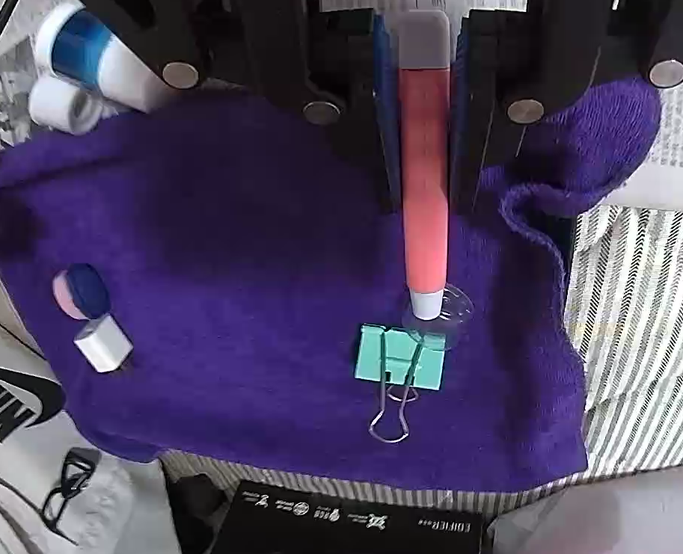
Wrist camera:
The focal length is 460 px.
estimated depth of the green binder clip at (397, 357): 21.7 centimetres
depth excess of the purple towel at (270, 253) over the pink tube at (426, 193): 10.8 centimetres
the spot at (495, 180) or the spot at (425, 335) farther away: The spot at (425, 335)
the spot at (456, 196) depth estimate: 10.8 centimetres
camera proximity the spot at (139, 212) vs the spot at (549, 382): The spot at (549, 382)
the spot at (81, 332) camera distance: 28.0 centimetres
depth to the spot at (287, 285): 22.8 centimetres
